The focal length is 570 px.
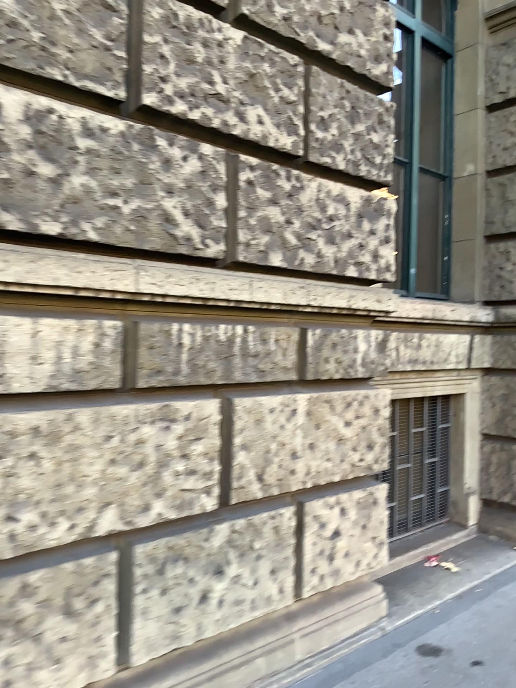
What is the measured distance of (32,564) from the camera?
1831 millimetres

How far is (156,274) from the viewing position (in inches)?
82.8

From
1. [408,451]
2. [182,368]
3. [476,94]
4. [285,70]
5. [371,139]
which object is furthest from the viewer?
[476,94]

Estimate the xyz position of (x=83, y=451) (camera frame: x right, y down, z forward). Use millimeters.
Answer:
(-590, 391, 1941)

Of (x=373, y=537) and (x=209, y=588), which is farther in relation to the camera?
(x=373, y=537)

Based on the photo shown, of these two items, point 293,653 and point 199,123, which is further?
point 293,653

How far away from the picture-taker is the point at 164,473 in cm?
216

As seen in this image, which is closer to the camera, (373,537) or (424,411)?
(373,537)

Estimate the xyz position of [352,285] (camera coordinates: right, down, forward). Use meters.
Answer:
(0.48, -0.26, 2.87)

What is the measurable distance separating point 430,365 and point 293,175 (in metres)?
1.83

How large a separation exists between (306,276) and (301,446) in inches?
31.1

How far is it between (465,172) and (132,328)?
11.1 feet

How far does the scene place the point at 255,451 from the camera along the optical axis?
2.48 metres

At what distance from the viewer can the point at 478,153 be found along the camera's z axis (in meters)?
4.41

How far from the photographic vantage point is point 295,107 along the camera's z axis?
2.62 m

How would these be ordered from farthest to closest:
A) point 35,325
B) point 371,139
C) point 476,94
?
1. point 476,94
2. point 371,139
3. point 35,325

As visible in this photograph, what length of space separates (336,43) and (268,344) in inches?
59.2

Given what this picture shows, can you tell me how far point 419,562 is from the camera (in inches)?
150

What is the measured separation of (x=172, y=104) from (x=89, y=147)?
413 millimetres

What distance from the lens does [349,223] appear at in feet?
9.39

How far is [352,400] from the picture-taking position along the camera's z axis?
2.87m

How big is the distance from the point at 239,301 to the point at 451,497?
9.49ft

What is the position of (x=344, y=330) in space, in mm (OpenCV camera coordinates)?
(441, -30, 2895)
